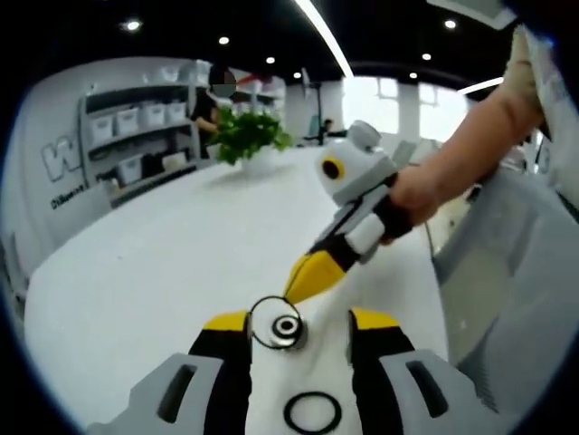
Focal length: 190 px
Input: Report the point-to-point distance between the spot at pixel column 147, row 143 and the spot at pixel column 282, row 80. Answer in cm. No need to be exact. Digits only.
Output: 370
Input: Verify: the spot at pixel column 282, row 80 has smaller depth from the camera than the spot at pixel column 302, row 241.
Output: Nope.
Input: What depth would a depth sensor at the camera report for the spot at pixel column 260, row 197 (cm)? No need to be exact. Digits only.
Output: 55
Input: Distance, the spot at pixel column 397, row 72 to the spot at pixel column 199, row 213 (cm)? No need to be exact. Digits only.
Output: 543
